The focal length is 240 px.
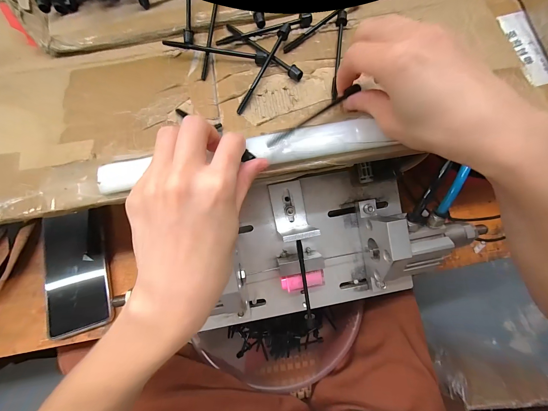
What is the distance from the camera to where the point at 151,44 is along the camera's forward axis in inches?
9.64

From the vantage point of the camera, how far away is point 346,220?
0.290 metres

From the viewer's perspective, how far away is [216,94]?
0.751 feet

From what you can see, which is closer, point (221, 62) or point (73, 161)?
point (73, 161)

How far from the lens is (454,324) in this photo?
2.446 ft

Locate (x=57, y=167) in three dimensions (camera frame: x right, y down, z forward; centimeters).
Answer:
(-19.2, -3.3, 21.1)

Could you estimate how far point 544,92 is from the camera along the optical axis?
8.55 inches

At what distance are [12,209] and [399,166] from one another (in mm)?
369

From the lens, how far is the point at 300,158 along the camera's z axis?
198 millimetres

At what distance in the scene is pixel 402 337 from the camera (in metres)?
0.403

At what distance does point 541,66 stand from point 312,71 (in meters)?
0.217

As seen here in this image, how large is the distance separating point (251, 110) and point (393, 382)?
1.483ft

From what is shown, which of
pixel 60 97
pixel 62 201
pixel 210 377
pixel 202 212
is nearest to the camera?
pixel 202 212

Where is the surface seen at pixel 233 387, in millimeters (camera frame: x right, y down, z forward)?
(-65, 289, 378)

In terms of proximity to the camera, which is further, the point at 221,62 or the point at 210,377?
the point at 210,377

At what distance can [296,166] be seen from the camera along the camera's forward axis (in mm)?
204

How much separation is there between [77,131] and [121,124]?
1.57 inches

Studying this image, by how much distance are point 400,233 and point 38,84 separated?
373 mm

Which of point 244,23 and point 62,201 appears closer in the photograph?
point 62,201

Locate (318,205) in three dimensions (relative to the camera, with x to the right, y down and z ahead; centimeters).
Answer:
(5.4, 0.1, 28.9)

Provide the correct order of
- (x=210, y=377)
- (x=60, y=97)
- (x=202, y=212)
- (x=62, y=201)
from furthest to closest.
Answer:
1. (x=210, y=377)
2. (x=60, y=97)
3. (x=62, y=201)
4. (x=202, y=212)

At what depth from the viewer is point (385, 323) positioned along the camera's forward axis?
1.370 feet

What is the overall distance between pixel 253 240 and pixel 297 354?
355mm
